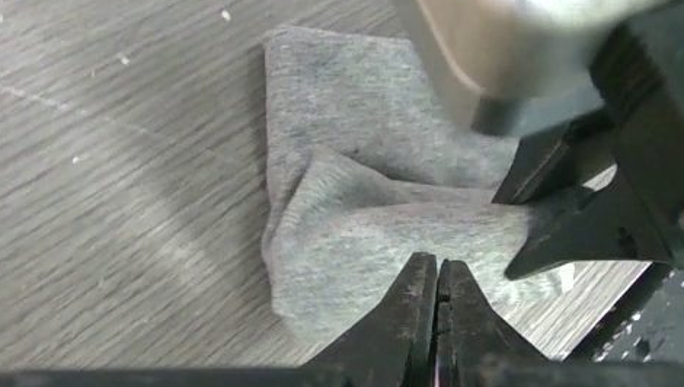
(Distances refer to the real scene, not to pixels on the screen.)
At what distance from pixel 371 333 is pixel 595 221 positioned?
0.224 feet

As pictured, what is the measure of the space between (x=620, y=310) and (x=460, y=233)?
11.4 centimetres

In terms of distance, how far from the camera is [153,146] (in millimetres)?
198

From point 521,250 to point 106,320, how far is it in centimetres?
11.9

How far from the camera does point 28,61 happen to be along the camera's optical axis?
0.19 metres

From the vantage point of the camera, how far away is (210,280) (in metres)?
0.20

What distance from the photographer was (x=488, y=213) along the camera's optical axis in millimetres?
182

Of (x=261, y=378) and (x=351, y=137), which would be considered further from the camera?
(x=351, y=137)

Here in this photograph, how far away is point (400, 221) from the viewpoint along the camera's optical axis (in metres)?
0.18

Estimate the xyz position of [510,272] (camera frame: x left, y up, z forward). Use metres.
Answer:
(-0.052, -0.024, 0.188)

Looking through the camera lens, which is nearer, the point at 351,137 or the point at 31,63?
the point at 31,63

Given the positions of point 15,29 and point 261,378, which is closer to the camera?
point 261,378

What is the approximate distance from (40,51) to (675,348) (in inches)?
10.28

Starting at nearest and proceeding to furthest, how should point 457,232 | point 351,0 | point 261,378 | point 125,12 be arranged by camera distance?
1. point 261,378
2. point 457,232
3. point 125,12
4. point 351,0

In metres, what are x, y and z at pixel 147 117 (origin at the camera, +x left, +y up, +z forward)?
(0.056, 0.023, 0.198)

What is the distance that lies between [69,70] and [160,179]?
39 mm

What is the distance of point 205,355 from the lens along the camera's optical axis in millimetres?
194

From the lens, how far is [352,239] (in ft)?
0.60

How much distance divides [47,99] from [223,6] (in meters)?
0.06

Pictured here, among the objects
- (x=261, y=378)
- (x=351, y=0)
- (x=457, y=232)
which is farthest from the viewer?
(x=351, y=0)

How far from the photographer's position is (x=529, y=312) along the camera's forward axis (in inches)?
9.17

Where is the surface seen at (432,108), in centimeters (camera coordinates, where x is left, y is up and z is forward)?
(-3.3, 3.1, 22.5)

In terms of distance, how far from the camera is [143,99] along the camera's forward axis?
0.20 metres
